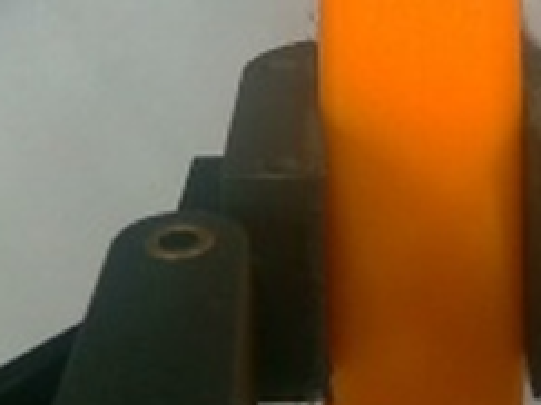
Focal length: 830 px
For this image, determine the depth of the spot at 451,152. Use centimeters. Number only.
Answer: 8.2
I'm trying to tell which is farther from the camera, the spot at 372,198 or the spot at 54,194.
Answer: spot at 54,194
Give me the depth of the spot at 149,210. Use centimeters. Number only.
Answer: 19.3
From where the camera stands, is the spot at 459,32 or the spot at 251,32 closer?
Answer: spot at 459,32
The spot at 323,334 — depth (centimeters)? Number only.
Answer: 8.1
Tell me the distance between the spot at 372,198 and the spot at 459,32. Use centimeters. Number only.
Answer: 1.9
